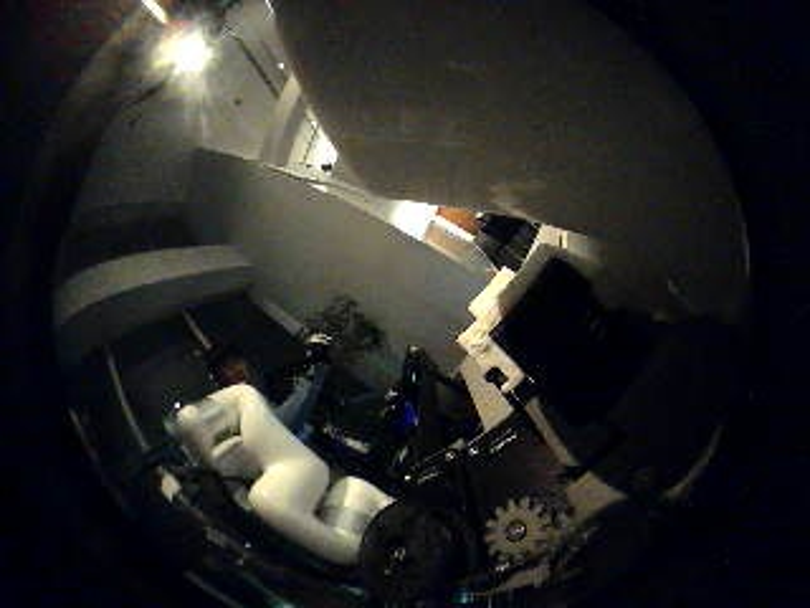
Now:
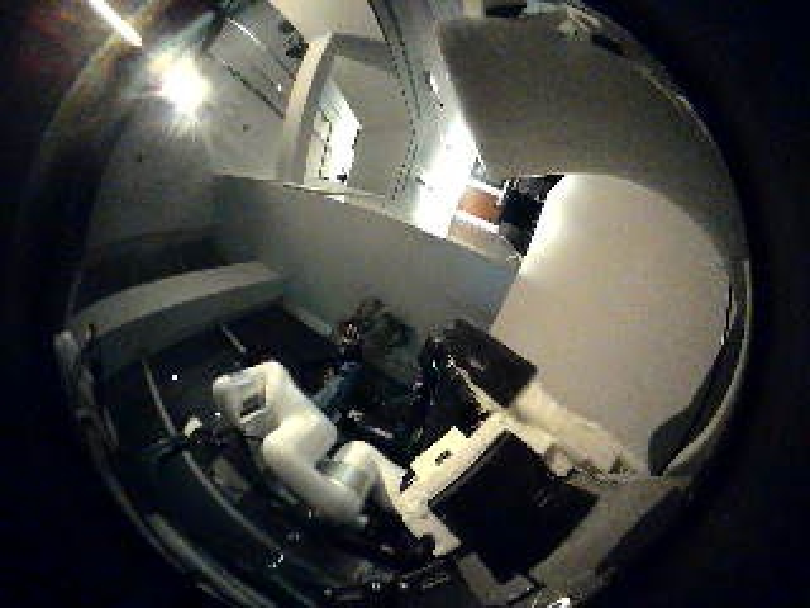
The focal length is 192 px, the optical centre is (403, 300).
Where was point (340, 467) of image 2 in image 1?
[341, 513]
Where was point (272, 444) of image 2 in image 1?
[263, 497]
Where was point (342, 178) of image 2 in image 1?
[326, 168]
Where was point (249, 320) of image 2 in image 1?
[211, 307]
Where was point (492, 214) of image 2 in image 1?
[471, 224]
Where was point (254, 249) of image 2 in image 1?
[226, 232]
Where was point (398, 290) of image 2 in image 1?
[373, 291]
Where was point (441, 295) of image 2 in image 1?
[417, 300]
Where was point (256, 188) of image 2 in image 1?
[237, 167]
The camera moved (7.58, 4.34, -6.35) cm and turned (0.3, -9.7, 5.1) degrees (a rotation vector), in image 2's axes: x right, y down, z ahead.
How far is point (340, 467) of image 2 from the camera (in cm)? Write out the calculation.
In image 1: (341, 513)
Lens distortion: too large to triangulate
Estimated depth ≈ 25.8 cm
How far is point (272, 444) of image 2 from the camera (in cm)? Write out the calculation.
In image 1: (263, 497)
Lens distortion: too large to triangulate
Estimated depth ≈ 22.4 cm
